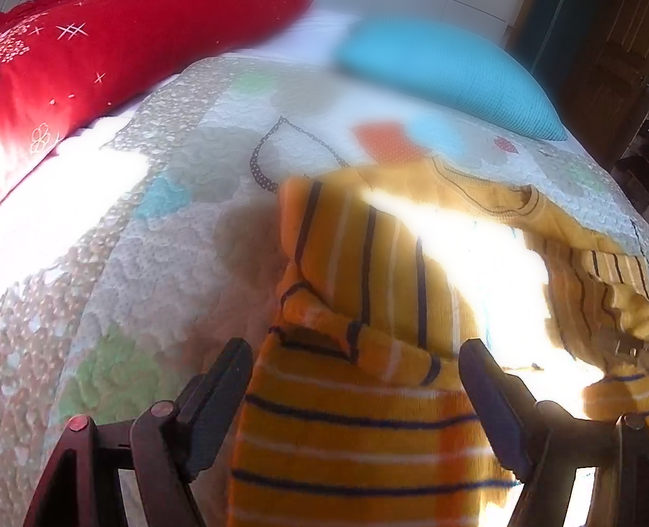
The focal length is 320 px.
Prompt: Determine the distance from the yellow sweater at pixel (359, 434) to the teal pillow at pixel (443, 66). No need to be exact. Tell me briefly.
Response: Just about 501 millimetres.

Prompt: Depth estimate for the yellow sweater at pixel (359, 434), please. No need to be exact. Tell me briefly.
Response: It's roughly 156 millimetres from the lens.

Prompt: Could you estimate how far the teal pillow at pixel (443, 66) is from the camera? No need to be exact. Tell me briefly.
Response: Roughly 410 millimetres.

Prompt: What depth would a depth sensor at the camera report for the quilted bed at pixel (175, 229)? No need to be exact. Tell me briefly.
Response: Estimated at 231 millimetres.

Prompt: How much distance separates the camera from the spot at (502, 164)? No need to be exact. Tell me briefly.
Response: Maybe 384 millimetres.

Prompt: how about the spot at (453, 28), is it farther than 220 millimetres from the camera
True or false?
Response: true

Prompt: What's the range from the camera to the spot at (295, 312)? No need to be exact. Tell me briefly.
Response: About 178 millimetres.

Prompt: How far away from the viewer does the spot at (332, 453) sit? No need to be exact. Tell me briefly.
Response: That's 148 millimetres.

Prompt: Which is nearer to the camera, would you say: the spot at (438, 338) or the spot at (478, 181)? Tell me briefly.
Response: The spot at (438, 338) is nearer.

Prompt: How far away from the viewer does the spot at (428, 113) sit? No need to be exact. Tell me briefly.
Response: Roughly 418 millimetres.

